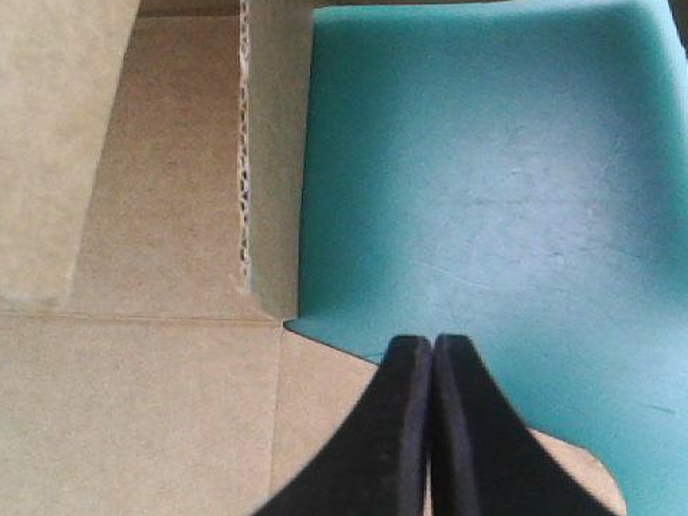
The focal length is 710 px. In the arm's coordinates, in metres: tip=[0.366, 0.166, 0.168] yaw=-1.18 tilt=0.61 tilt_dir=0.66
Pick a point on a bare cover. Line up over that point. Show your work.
Bare cover: pixel (496, 177)
Where the gripper would land: (475, 378)
Offset right in the image ~ 0.005 m
Offset up in the image ~ 0.057 m
Image right, in the arm's axes = (cos(yaw), sin(yaw)) = (cos(-1.18), sin(-1.18)) = (0.381, -0.925)
Image up, in the arm's axes = (-sin(yaw), cos(yaw)) = (0.925, 0.381)
Move = offset right * image right + offset up * image up = 0.005 * (0.381, -0.925) + 0.057 * (0.925, 0.381) = (0.055, 0.017) m
Target = tip + move = (0.366, 0.166) + (0.055, 0.017) = (0.421, 0.183) m
Distance to move = sqrt(0.055**2 + 0.017**2) = 0.058 m
Lined up before moving (within 0.02 m)? 0.058 >= 0.02, so no
